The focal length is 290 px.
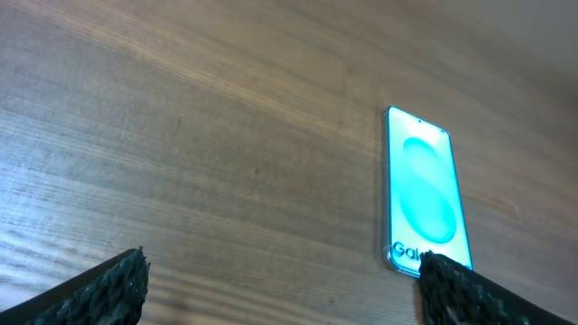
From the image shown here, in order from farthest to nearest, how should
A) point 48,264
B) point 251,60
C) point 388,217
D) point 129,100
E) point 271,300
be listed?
point 251,60
point 388,217
point 129,100
point 271,300
point 48,264

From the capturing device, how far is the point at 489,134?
324 mm

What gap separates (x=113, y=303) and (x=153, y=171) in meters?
0.091

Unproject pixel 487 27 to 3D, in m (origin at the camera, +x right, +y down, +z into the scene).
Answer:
(0.344, -0.236, 0.504)

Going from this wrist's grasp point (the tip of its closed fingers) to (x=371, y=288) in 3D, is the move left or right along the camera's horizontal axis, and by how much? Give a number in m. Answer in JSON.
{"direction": "right", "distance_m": 0.050}

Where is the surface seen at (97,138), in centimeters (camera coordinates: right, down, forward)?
(-10.4, -1.3, 15.6)

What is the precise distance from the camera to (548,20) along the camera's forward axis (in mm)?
482

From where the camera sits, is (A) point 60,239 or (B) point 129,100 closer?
(A) point 60,239

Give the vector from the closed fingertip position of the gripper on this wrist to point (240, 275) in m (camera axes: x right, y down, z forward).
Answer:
(-0.024, 0.024, 0.054)

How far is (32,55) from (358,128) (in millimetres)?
221

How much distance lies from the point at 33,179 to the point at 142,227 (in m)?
0.054

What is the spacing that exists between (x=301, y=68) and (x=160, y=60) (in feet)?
0.373

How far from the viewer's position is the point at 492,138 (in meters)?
0.323

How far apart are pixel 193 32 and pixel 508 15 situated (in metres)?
0.531

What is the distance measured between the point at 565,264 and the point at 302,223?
0.257 m

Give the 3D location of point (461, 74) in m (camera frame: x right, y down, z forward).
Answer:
(0.224, -0.115, 0.377)

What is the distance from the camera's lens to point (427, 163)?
0.800 ft

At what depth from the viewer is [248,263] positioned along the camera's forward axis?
154mm

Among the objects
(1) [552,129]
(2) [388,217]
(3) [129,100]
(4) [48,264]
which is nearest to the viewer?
(4) [48,264]

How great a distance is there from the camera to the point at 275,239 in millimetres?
167

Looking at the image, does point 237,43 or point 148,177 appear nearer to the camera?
point 148,177

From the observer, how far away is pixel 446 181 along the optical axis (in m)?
0.241

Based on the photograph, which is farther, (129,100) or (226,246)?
(129,100)

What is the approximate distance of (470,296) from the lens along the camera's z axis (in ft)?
0.240

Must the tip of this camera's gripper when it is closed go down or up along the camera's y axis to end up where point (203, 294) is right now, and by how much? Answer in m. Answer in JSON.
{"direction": "down", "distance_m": 0.029}

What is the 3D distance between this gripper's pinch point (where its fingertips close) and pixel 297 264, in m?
0.073

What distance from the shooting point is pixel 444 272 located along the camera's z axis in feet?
0.281
